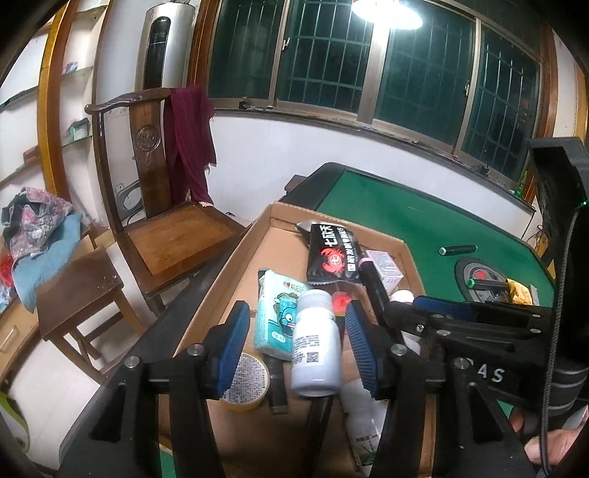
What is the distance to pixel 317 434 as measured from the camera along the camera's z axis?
11.0 cm

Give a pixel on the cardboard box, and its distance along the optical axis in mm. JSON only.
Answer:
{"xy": [368, 231], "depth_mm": 280}

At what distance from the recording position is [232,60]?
3.682ft

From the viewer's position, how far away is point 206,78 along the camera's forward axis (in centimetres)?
119.0

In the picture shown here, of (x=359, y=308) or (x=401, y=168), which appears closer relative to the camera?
(x=359, y=308)

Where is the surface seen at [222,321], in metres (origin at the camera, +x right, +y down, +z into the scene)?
(-0.059, 0.060, 0.173)

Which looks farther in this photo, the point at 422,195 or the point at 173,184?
the point at 173,184

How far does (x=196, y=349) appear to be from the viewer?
75 mm

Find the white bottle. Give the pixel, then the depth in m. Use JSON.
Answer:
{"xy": [316, 353], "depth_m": 0.121}

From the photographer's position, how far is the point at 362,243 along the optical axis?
11.34 inches

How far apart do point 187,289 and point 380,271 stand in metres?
0.194

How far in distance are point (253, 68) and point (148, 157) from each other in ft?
3.488

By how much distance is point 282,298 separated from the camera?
0.543 ft

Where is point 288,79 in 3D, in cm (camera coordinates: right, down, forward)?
(-3.5, -112.0, 118.0)

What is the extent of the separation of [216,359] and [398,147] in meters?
1.302

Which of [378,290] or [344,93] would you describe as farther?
[344,93]

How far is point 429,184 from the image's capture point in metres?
1.089

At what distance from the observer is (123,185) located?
4.080 feet

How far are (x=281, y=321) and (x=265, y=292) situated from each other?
26mm
